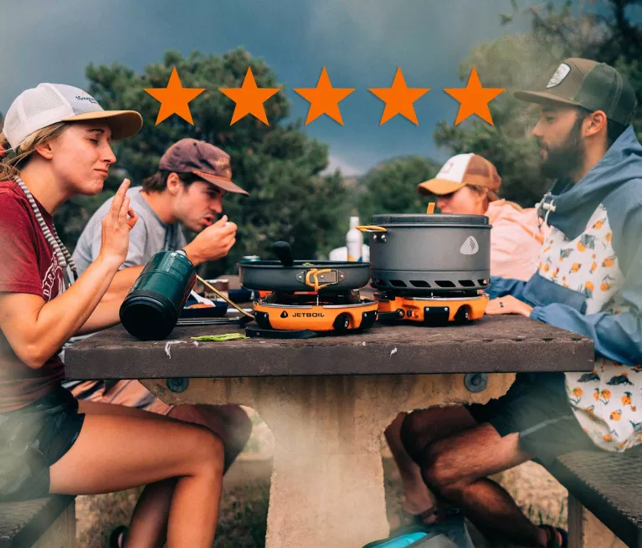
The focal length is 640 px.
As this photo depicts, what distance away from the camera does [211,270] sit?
6188 millimetres

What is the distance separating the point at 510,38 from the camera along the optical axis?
2824 millimetres

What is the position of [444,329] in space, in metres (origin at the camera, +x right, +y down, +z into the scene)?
(0.27, 0.12, 1.39)

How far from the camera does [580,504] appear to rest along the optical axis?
1.53 metres

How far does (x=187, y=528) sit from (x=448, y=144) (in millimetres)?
3798

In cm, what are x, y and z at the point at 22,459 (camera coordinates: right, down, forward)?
(-59, 37, 127)

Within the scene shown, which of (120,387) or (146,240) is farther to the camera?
(146,240)

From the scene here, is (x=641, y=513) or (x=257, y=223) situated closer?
(x=641, y=513)

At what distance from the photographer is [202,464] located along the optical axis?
4.75 feet

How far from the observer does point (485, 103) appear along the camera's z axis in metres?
2.50

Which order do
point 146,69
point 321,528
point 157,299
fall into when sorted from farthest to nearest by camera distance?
point 146,69
point 321,528
point 157,299

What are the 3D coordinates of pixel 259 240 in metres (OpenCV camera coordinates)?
(-0.52, -0.28, 5.43)

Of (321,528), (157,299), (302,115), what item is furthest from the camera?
(302,115)

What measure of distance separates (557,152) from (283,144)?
13.0ft

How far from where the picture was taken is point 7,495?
1.29 metres

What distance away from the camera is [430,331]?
1.35 metres

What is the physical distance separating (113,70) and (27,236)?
3.88 metres

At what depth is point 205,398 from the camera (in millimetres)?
1369

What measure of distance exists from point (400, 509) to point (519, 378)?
2.85ft

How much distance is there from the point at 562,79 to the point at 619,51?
1343 mm

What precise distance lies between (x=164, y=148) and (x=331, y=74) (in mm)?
2194

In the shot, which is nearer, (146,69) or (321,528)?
(321,528)

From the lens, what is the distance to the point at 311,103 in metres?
2.43
